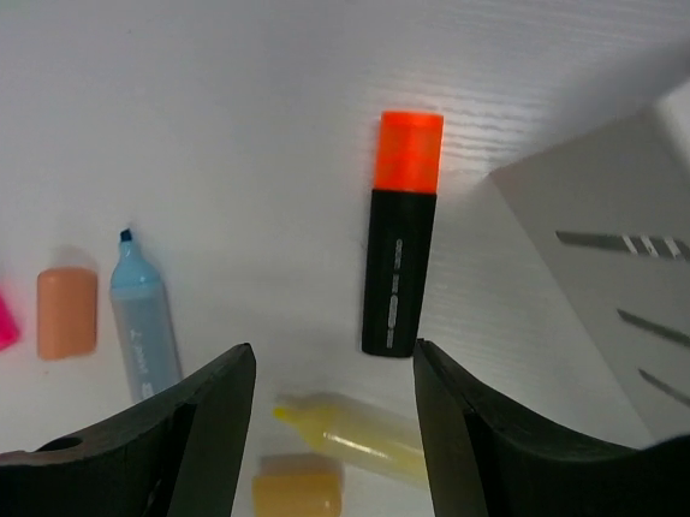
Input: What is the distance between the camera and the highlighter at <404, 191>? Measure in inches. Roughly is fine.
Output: 8 inches
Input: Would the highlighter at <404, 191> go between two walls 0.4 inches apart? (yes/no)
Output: No
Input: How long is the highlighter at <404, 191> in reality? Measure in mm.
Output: 102 millimeters
